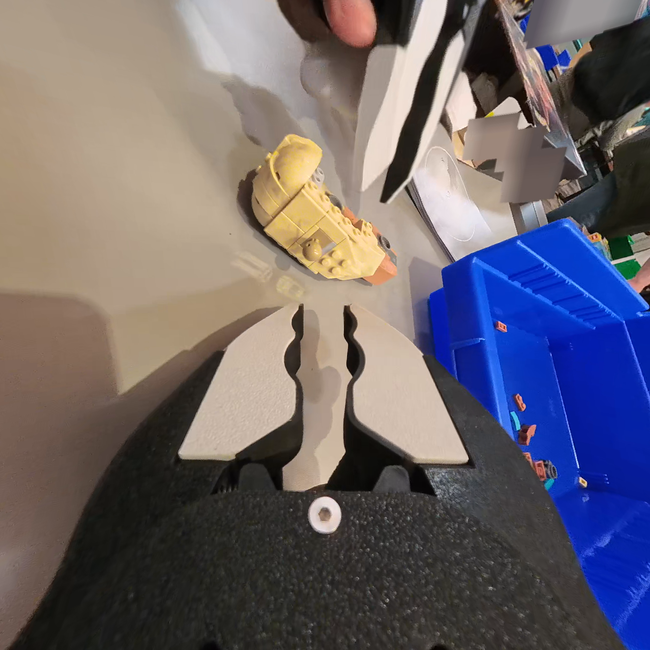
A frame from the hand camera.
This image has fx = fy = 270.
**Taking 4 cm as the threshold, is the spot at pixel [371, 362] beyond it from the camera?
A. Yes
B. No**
A

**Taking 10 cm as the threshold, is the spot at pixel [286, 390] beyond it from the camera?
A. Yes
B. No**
B

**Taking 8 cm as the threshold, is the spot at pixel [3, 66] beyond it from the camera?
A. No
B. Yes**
B

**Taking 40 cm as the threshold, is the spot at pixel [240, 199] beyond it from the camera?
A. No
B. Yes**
A

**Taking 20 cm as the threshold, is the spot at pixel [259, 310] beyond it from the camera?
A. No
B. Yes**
A

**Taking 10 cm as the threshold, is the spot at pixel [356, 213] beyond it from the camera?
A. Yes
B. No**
A

